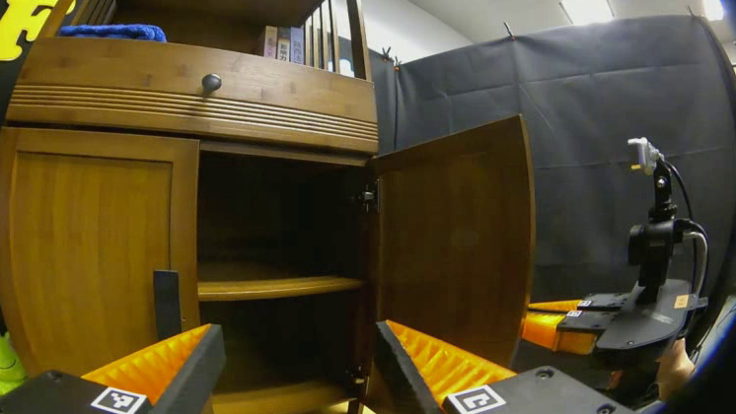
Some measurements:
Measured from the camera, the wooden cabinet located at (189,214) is 0.338 m away.
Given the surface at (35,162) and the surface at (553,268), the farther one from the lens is the surface at (553,268).
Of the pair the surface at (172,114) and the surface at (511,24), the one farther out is the surface at (511,24).
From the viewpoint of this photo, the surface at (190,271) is 0.338 m away.
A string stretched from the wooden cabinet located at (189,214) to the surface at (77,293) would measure 0.195 m.
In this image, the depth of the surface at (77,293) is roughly 0.248 m.
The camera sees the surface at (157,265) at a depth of 0.314 m.
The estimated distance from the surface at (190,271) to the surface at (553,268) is 1.086 m.
